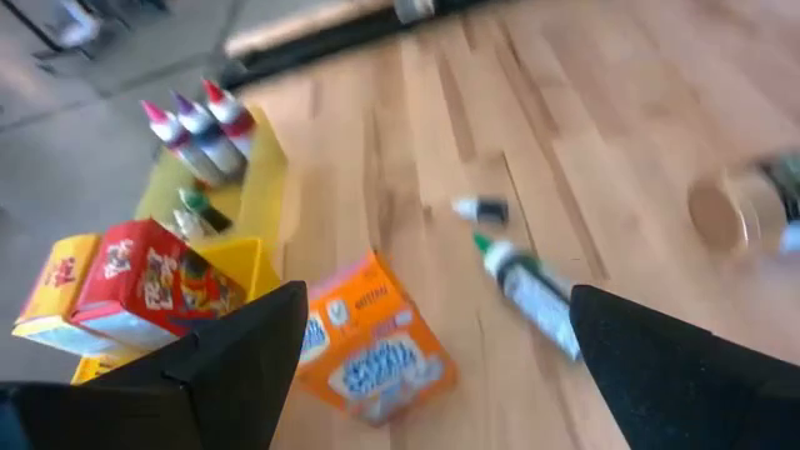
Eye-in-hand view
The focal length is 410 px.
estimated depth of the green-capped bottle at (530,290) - 27.5 centimeters
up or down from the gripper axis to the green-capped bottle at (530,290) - down
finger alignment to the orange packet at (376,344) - left by 2.4 centimeters, then down by 7.1 centimeters
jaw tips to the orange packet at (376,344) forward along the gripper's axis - 7.8 centimeters
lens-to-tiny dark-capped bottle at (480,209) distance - 34.6 centimeters
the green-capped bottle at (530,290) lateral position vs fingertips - right by 7.5 centimeters
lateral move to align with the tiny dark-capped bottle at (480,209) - right by 5.5 centimeters
